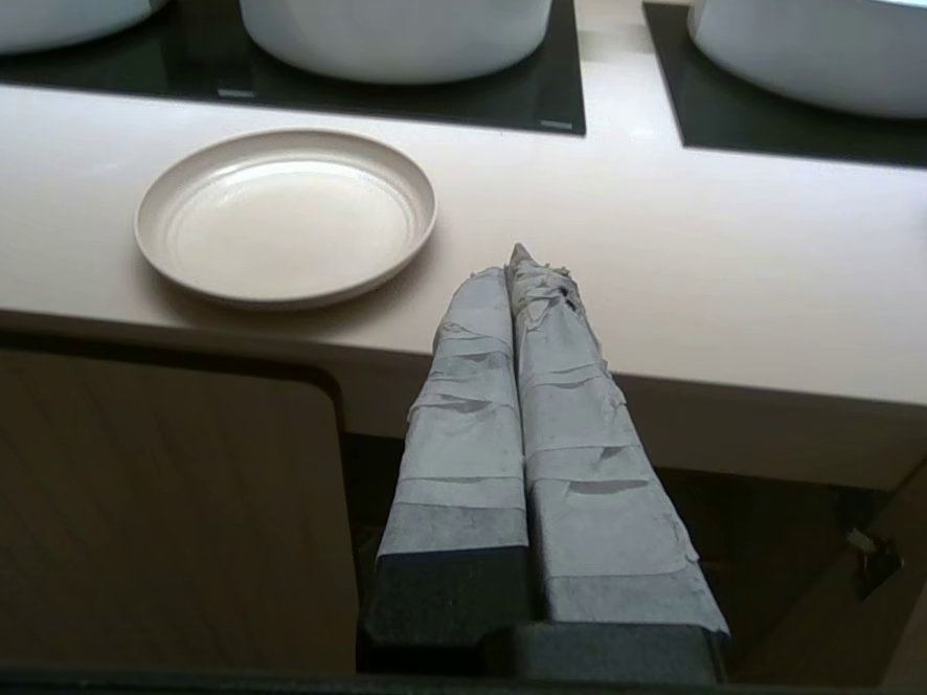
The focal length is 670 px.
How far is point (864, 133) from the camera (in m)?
0.62
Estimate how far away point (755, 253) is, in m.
0.48
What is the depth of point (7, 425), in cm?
47.8
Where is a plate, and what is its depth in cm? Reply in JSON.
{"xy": [287, 217], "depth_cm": 47.6}
